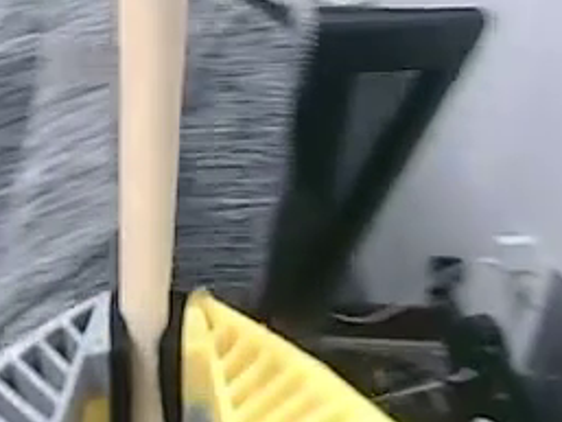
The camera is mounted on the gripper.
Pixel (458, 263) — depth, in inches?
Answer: 70.8 in or so.
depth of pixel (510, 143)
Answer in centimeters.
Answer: The camera is 167.0 cm from pixel (510, 143).
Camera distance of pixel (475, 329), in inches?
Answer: About 69.2 in.
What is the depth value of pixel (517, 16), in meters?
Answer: Depth: 1.656 m.
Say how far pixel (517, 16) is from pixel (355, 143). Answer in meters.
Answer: I get 1.104 m.
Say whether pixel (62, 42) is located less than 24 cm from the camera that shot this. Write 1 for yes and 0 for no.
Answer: 0
